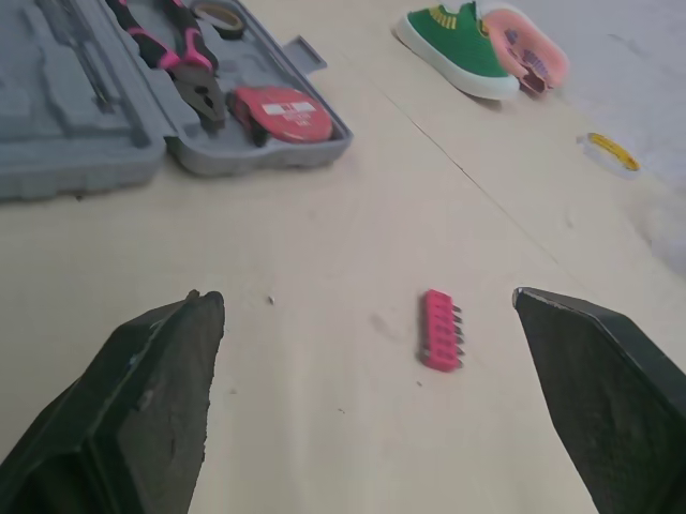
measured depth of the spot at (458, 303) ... 10.0 in
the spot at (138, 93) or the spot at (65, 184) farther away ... the spot at (138, 93)
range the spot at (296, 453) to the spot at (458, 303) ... 5.3 in
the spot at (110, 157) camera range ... 7.8 in
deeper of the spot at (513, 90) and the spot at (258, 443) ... the spot at (513, 90)
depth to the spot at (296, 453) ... 6.5 in
